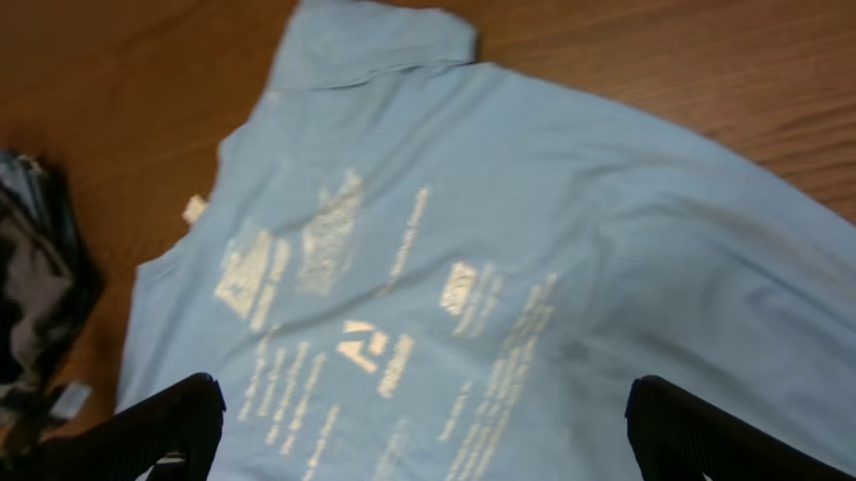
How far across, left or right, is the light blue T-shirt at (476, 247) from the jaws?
3.9 cm to the right
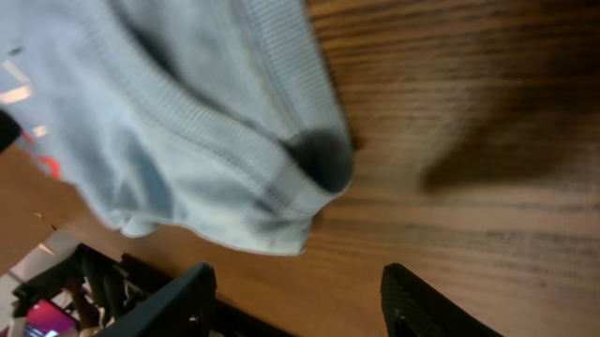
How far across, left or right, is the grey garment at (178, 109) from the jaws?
3.6 cm to the left
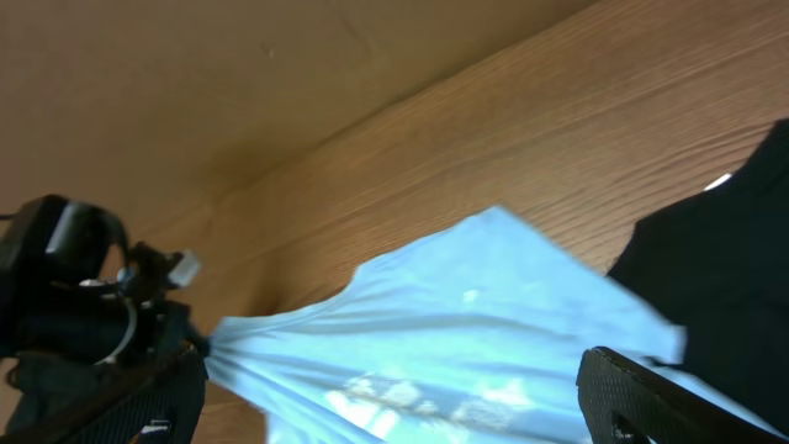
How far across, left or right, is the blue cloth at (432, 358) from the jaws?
4.5 cm to the right
